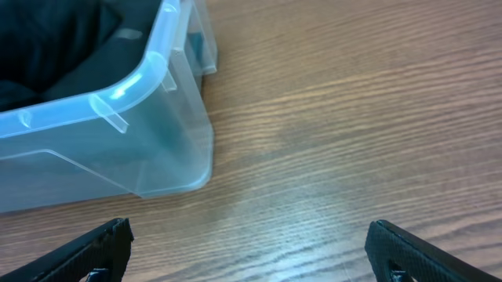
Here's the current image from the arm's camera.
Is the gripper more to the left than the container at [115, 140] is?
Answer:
No
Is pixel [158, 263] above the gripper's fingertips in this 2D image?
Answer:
No
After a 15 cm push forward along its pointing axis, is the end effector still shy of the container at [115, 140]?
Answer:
No
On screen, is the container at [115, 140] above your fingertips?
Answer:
Yes
